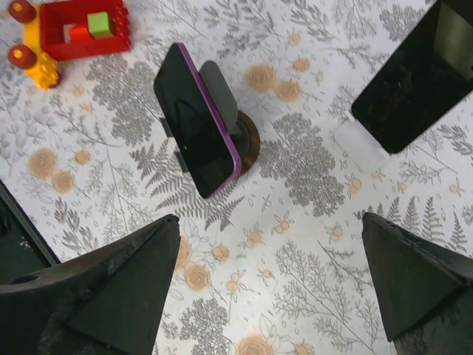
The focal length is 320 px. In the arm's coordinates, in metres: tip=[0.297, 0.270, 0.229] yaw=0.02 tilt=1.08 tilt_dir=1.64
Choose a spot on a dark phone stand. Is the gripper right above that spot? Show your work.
Dark phone stand: pixel (224, 101)
Going straight down, the gripper lands at: (291, 236)
Error right in the image ~ -0.051 m
Error up in the image ~ 0.113 m
Image right, in the arm's axes = (cos(yaw), sin(yaw)) = (cos(0.02), sin(0.02)) = (1.000, 0.020)
Image up, in the arm's axes = (-sin(yaw), cos(yaw)) = (-0.020, 1.000)
Move = error right * image right + error up * image up = -0.051 * (1.000, 0.020) + 0.113 * (-0.020, 1.000) = (-0.053, 0.112) m
New position = tip + move = (0.297, 0.270) + (-0.053, 0.112) = (0.244, 0.382) m
Distance to move = sqrt((-0.053)**2 + 0.112**2) = 0.124 m
Lined up (within 0.02 m)? 0.124 >= 0.02, so no
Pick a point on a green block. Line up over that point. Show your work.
Green block: pixel (100, 24)
Going straight down, the gripper lands at: (291, 236)
Error right in the image ~ -0.239 m
Error up in the image ~ 0.270 m
Image right, in the arm's axes = (cos(yaw), sin(yaw)) = (cos(0.02), sin(0.02)) = (1.000, 0.020)
Image up, in the arm's axes = (-sin(yaw), cos(yaw)) = (-0.020, 1.000)
Move = error right * image right + error up * image up = -0.239 * (1.000, 0.020) + 0.270 * (-0.020, 1.000) = (-0.244, 0.265) m
New position = tip + move = (0.297, 0.270) + (-0.244, 0.265) = (0.053, 0.535) m
Distance to move = sqrt((-0.244)**2 + 0.265**2) = 0.360 m
Already lined up (within 0.02 m)? 0.360 >= 0.02, so no
